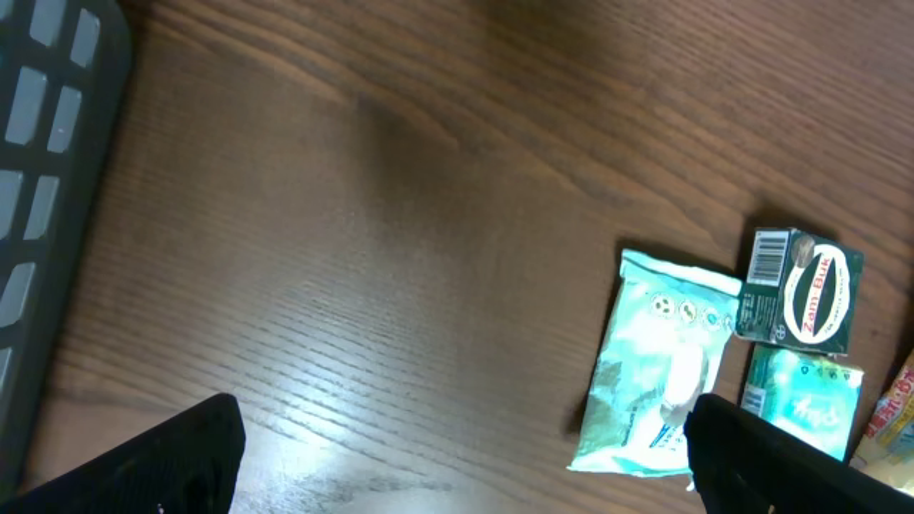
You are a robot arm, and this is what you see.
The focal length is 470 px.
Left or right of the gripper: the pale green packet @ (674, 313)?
My answer: right.
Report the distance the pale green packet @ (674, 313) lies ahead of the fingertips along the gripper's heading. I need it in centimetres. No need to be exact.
Looks like 14 centimetres.
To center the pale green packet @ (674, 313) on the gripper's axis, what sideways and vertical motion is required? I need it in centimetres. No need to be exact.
It's 11 centimetres to the right and 6 centimetres down.
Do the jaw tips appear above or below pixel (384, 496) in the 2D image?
The jaw tips appear above pixel (384, 496) in the 2D image.
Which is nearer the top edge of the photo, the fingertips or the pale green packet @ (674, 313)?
The pale green packet @ (674, 313) is nearer the top of the photo than the fingertips.
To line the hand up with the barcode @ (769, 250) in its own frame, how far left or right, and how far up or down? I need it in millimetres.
Aligning the claw with the barcode @ (769, 250) in the gripper's frame takes 174 millimetres to the right and 38 millimetres down.
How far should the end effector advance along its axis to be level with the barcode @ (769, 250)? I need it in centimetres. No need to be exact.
Still 16 centimetres.
